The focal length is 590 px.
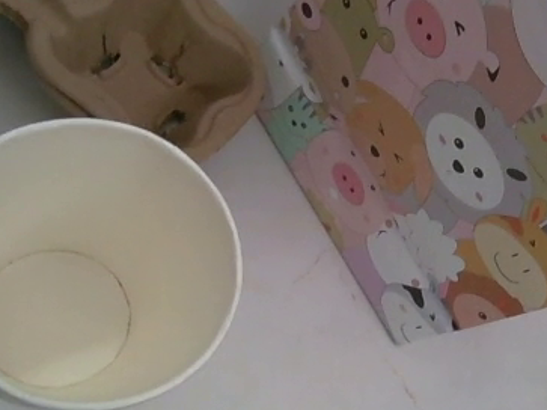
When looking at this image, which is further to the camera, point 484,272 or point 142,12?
point 142,12

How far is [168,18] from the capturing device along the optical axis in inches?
13.81

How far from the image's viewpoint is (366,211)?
0.348m

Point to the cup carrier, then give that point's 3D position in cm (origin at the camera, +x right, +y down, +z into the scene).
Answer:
(70, 15), at (-9.6, -9.0, 30.9)

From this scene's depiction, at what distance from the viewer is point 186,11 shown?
1.122 feet

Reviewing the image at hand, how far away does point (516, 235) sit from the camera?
264 mm

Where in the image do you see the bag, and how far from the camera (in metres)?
(522, 119), 0.234 metres

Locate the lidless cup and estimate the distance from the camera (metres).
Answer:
(77, 264), 0.280 metres

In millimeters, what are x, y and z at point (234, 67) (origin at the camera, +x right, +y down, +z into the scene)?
(-21, -77, 348)

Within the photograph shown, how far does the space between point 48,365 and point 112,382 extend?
0.053 metres

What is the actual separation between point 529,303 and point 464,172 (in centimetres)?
7.4

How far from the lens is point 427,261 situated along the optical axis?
1.060 feet

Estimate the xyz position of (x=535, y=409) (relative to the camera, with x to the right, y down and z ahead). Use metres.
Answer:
(0.200, 0.156, 0.420)

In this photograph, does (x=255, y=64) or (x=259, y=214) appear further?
(x=259, y=214)

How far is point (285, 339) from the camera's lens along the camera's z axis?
353mm

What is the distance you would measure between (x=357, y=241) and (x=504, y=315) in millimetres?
107

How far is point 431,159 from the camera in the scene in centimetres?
28.6

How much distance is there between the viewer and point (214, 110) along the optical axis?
0.327 m

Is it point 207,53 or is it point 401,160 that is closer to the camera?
point 401,160

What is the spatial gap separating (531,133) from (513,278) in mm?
80
